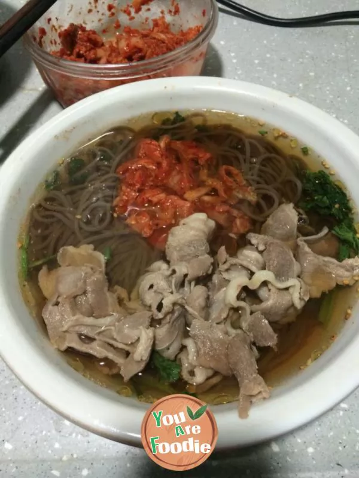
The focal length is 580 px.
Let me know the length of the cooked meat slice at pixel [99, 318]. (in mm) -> approximately 74 millimetres
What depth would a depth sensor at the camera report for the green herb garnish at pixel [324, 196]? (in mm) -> approximately 350 millimetres
